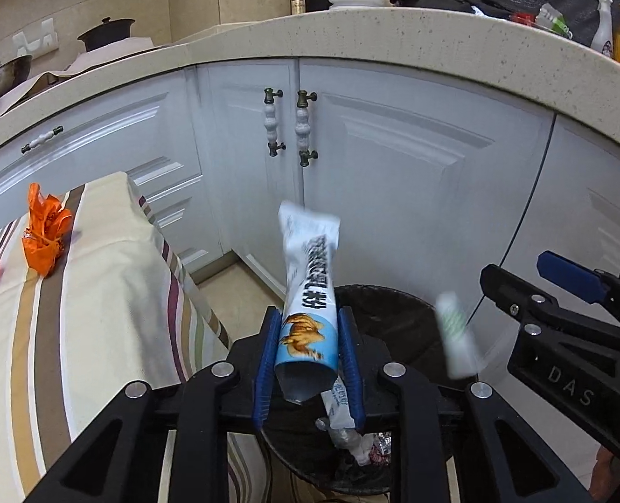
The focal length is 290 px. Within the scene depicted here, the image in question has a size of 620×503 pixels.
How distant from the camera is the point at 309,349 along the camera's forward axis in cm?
9.6

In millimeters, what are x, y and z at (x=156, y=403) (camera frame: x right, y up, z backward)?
(-44, -44, -66)

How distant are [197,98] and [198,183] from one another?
0.812ft

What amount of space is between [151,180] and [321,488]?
753 mm

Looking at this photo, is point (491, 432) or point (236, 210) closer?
point (491, 432)

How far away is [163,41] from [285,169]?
0.985 metres

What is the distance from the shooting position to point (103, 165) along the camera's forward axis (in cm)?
54.3

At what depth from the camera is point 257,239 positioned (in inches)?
29.98

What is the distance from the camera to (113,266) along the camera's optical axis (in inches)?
7.53

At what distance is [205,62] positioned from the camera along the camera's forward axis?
51.4 centimetres

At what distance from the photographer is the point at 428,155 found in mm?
285

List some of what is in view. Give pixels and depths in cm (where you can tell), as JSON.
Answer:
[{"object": "crumpled orange wrapper", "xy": [45, 235]}, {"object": "bin", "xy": [402, 312], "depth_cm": 38.2}, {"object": "blue-and-white sachet", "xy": [309, 312], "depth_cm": 11.1}]

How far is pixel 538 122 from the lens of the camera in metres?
0.173

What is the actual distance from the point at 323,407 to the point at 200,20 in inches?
41.75

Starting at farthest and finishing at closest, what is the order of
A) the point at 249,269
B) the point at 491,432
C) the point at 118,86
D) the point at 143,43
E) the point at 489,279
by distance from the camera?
1. the point at 249,269
2. the point at 143,43
3. the point at 118,86
4. the point at 489,279
5. the point at 491,432

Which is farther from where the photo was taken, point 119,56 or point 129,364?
point 119,56

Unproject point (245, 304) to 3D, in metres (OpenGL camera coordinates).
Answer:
(-0.211, -0.174, -0.914)

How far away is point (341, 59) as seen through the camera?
297 mm
